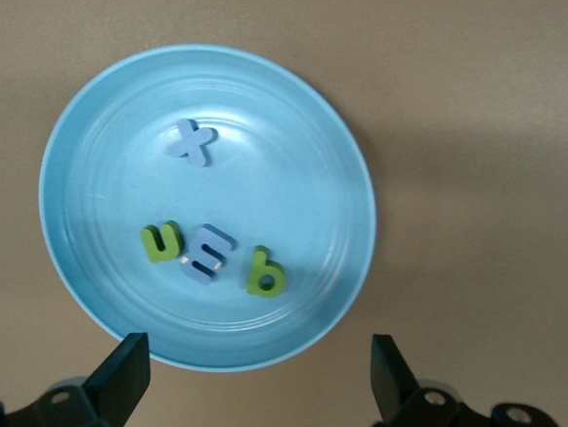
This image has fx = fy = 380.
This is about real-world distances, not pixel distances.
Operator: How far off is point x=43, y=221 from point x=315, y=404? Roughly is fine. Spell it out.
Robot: two hundred twenty-four millimetres
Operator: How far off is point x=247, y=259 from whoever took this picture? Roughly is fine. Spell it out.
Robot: two hundred forty-nine millimetres
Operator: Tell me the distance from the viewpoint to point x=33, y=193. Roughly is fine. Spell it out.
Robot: two hundred fifty-two millimetres
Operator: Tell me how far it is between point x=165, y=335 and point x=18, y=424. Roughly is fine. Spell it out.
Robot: one hundred fifty-nine millimetres
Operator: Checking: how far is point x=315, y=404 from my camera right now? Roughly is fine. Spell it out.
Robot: two hundred eighty-two millimetres
